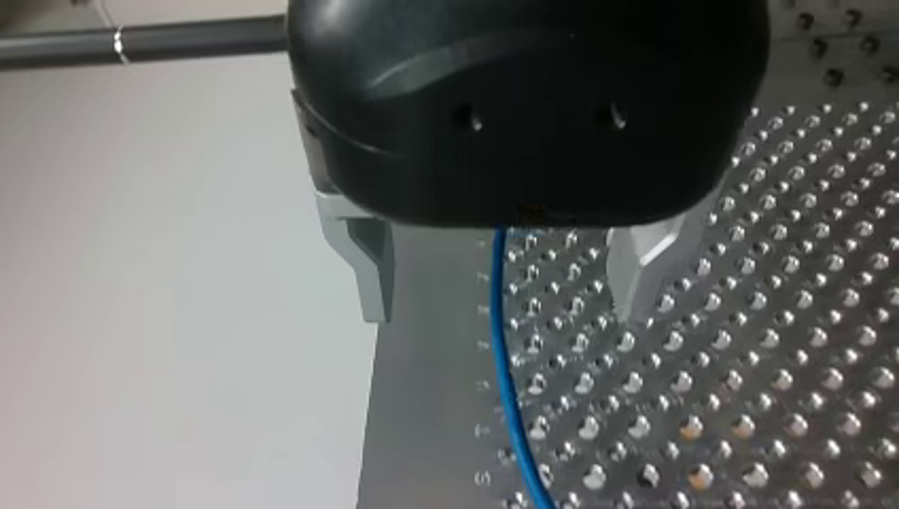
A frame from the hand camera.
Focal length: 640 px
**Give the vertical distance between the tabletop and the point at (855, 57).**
about 0.0 cm

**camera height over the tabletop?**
about 24.9 cm

